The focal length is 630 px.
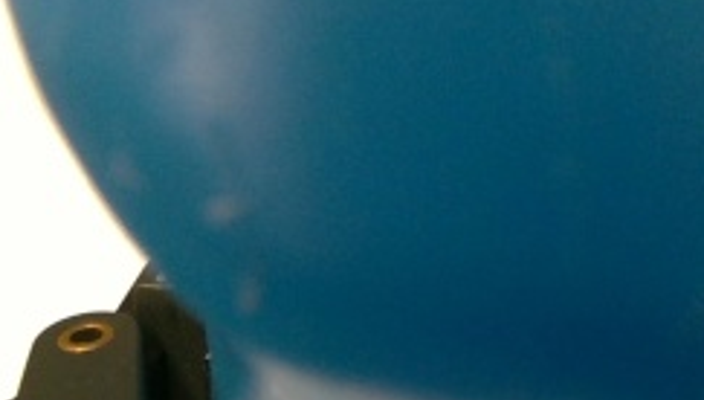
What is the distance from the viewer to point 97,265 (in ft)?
0.948

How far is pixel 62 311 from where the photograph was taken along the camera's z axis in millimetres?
269

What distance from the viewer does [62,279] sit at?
0.282m

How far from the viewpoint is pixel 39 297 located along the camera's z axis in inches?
10.76

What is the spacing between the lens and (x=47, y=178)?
32.8 centimetres

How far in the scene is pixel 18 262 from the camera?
11.26 inches
